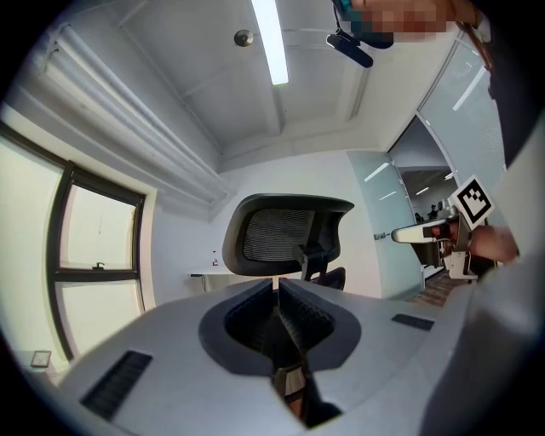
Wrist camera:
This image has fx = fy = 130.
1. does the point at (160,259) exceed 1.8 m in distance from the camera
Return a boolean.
false
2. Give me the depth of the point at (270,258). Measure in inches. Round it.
around 10 in
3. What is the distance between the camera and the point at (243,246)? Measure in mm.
around 239 mm
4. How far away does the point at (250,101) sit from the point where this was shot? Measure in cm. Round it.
around 167 cm
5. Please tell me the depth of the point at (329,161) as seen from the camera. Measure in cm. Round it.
around 190 cm
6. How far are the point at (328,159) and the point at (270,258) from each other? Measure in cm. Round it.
around 214 cm
